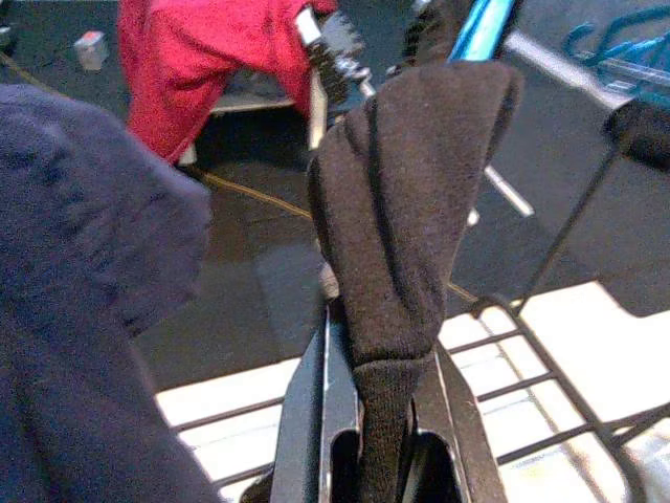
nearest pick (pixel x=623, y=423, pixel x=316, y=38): pixel x=623, y=423
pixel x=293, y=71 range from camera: 110 centimeters
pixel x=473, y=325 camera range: 100 centimeters
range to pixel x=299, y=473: 6 centimeters
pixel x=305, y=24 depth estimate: 108 centimeters
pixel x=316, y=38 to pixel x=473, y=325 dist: 79 centimeters
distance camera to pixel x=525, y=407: 88 centimeters
